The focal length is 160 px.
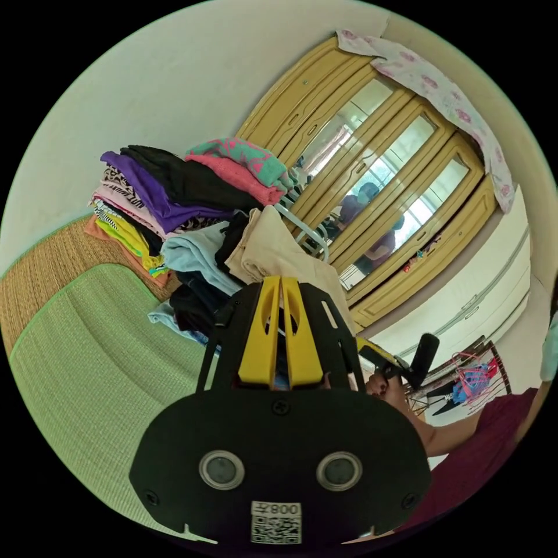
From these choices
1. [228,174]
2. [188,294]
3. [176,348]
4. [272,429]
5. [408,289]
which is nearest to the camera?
[272,429]

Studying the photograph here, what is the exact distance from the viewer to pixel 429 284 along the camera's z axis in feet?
3.579

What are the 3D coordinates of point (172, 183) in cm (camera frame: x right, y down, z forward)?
(-21.9, -20.4, 24.6)

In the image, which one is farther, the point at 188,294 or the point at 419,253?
the point at 419,253

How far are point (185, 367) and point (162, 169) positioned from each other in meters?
0.466

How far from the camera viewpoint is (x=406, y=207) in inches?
31.83

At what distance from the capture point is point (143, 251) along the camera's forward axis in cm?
30.9

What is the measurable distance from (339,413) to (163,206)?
0.374m

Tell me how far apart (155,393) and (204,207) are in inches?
17.51

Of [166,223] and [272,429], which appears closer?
[272,429]

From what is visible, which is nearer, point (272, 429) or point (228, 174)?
point (272, 429)

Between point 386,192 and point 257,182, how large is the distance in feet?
2.698

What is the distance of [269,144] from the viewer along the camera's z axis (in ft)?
2.396

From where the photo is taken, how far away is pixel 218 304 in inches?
9.70

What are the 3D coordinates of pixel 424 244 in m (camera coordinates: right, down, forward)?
(1.022, -0.297, 0.897)

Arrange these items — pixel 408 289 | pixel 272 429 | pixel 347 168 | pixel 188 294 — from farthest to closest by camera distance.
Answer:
pixel 408 289 → pixel 347 168 → pixel 188 294 → pixel 272 429

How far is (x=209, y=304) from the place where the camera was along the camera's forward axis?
0.242 m

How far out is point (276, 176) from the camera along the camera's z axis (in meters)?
0.510

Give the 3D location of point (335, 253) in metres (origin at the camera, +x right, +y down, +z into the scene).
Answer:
(0.371, -0.227, 1.119)

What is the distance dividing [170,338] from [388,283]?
1.404m

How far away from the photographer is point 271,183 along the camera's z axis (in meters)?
0.521

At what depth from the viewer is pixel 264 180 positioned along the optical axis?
1.665 ft

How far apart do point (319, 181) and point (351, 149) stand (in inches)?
11.22
